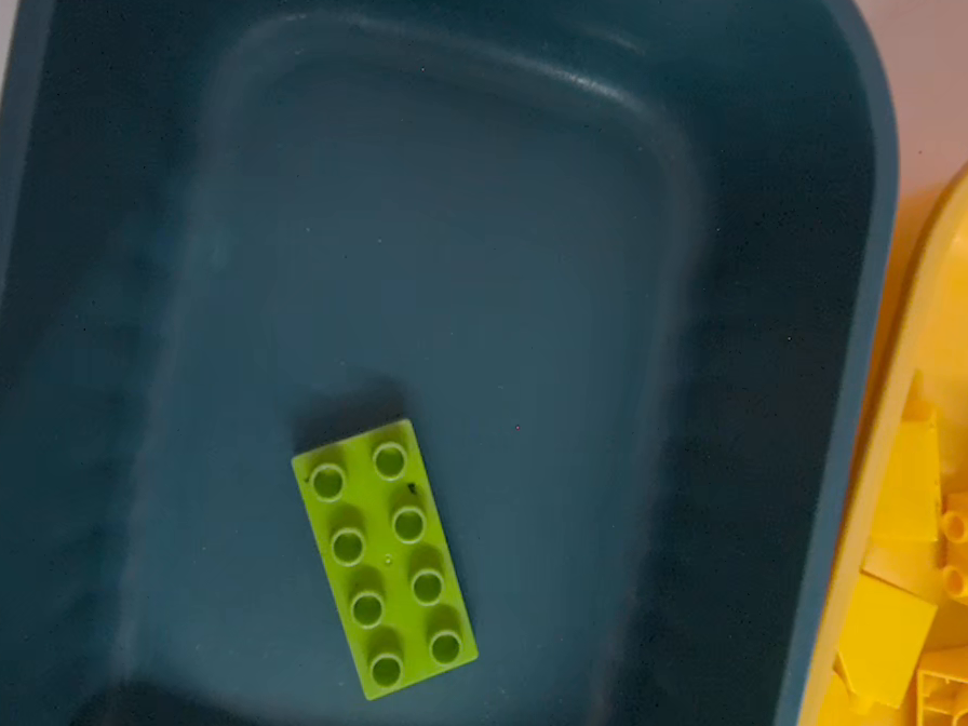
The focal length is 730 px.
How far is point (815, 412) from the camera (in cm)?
15.6
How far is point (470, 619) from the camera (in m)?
0.204
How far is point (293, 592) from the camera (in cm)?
19.6
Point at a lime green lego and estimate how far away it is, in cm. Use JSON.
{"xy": [386, 558], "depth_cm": 18.8}
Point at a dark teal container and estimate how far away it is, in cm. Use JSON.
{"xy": [32, 321], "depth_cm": 13.1}
